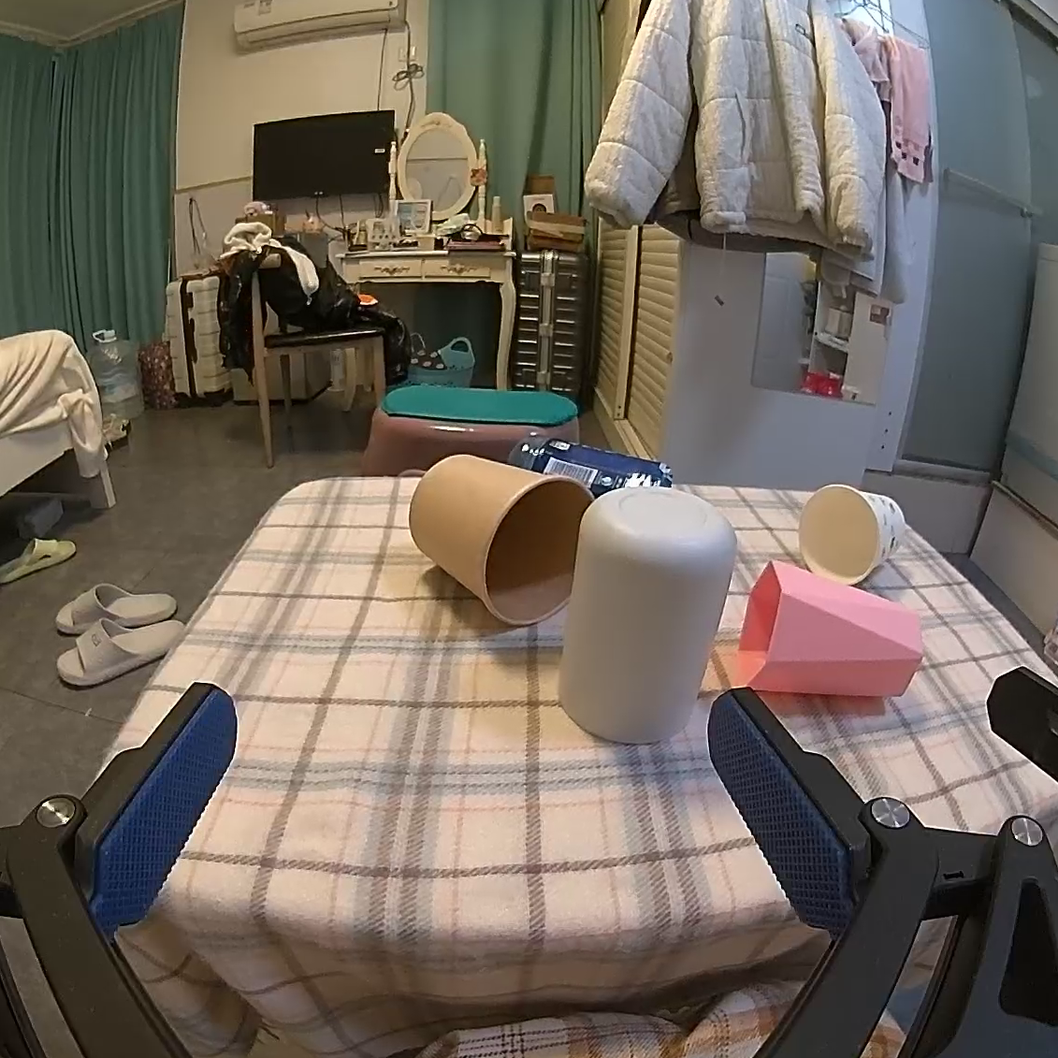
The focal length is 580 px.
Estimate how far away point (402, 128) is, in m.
2.272
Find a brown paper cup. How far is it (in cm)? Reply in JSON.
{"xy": [494, 525], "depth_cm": 28.9}
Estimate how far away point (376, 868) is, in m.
0.186
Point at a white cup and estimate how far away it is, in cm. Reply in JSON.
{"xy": [853, 529], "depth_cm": 34.1}
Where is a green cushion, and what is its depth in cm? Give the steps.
Location: (510, 407)
Edges: (384, 400), (577, 410)
Span in the image = √((577 - 384)² + (410 - 400)²) = 193 px
Real span ≈ 31.0 cm
Distance from the camera = focal length · real span / span in the image = 580 · 31.0 / 193 = 93.2 cm
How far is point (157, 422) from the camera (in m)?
2.404
